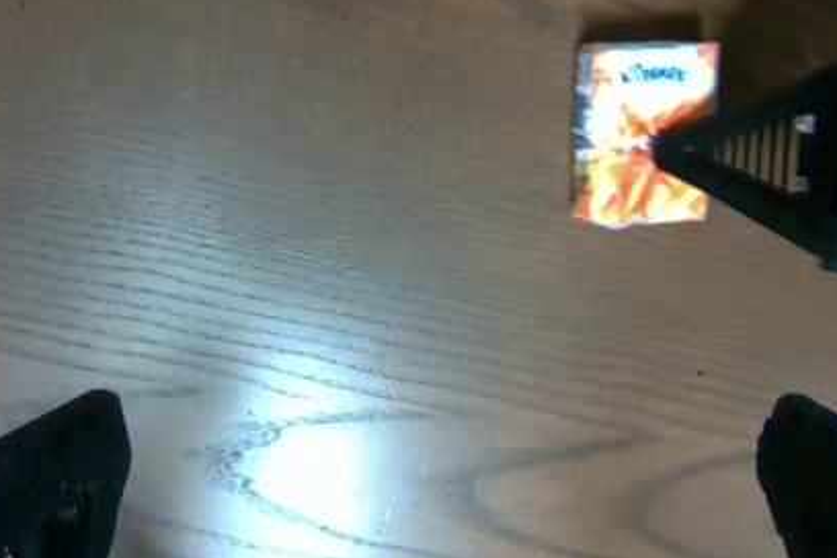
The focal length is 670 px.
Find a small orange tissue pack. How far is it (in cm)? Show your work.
Position in the image: (647, 81)
Opposite edges: (645, 42), (645, 222)
Size in the image = 222 - 42 = 180 px
Actual size ≈ 7.4 cm
Depth = focal length × actual size / size in the image = 670 × 7.4 / 180 = 27.5 cm
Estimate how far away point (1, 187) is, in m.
0.252
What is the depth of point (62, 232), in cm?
26.0
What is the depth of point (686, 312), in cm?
32.7
